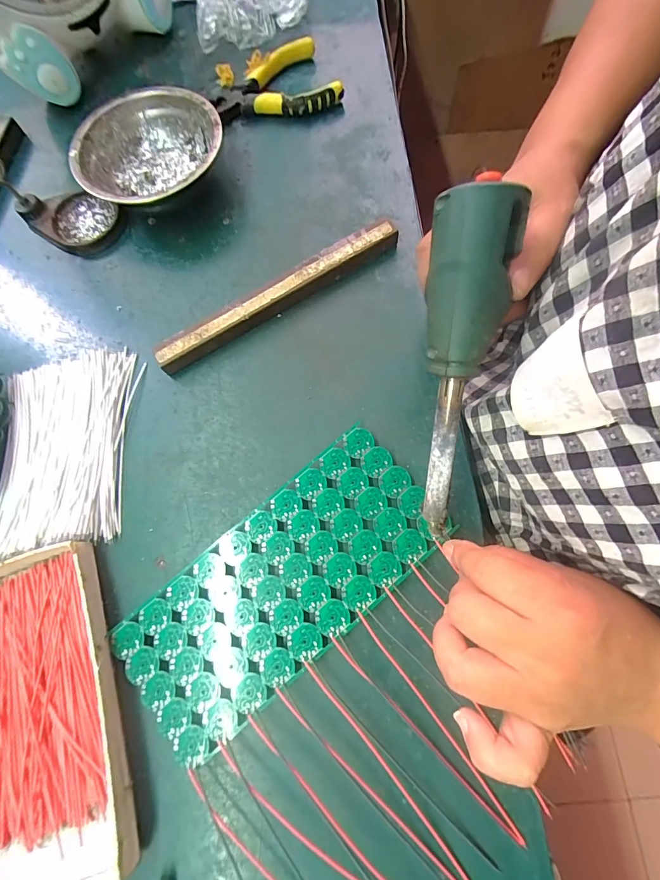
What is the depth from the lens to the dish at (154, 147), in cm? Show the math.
Opposite edges: (69, 145), (222, 144)
Real span across the line of sight: about 13.5 cm
Span in the image = sqrt((222 - 69)^2 + (145 - 144)^2) = 153 px
Focal length: about 380 px
Depth = focal length * real span / span in the image = 380 * 13.5 / 153 = 33.5 cm
